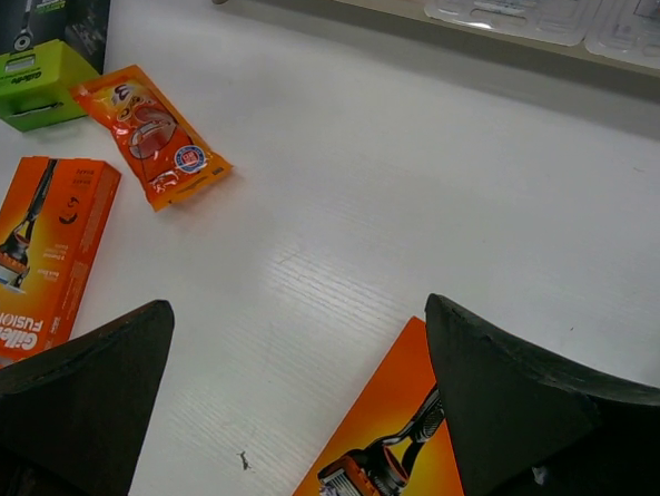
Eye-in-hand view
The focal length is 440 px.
Weighing the orange box seen at (22, 301) against the orange foil packet seen at (173, 162), the one closer to the hand is the orange foil packet.
